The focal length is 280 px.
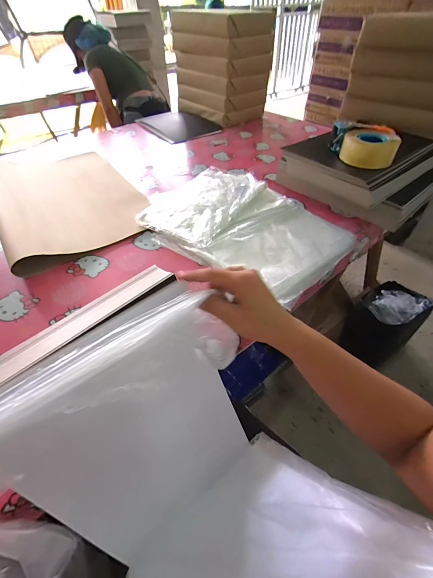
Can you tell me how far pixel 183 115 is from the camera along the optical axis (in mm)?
1322

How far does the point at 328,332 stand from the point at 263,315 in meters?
1.134

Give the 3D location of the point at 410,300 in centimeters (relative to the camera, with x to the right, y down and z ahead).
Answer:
(78.6, 4.7, 113.0)

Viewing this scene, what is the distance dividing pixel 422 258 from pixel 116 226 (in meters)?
2.018

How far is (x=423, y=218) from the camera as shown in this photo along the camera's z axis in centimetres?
180.8

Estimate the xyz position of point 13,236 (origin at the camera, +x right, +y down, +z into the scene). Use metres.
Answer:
(-0.461, -0.119, 0.633)

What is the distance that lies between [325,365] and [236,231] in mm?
450

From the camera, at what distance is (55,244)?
64.2 centimetres

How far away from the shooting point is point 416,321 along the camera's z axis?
3.802 feet

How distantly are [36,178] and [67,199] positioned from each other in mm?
198

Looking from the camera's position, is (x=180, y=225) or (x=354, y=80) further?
(x=354, y=80)

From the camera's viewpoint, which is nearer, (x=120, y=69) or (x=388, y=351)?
(x=388, y=351)

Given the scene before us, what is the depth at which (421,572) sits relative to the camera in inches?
7.74

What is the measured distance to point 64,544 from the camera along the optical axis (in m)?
0.301

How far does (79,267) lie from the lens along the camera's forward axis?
2.065 ft

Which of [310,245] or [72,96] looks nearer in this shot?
[310,245]

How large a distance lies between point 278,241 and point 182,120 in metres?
0.947

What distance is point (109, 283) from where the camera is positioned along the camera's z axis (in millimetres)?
596

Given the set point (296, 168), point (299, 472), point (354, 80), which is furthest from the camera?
point (354, 80)

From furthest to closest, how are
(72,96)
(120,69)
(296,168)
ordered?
(72,96), (120,69), (296,168)

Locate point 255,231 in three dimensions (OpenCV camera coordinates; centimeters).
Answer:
(9.9, -14.5, 70.2)

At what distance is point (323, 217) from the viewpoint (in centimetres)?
74.9

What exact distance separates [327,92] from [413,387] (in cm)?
169.7
